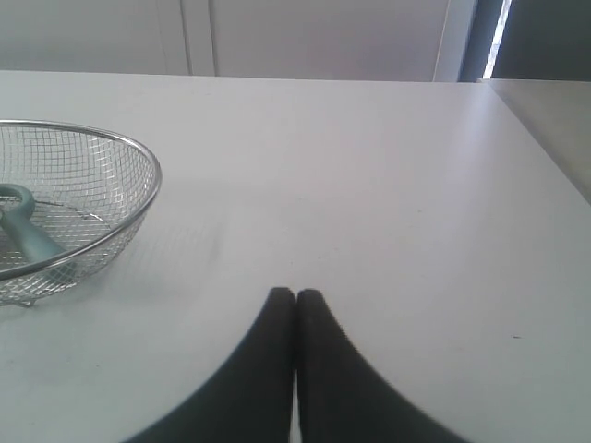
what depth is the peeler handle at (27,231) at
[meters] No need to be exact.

About 0.36 m.

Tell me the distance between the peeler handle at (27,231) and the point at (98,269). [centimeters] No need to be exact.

About 7 cm.

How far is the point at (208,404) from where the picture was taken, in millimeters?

About 67 mm.

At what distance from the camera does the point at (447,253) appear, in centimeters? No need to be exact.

About 38 cm.

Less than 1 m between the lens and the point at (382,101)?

Yes.

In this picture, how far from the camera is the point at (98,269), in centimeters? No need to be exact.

About 34 cm.

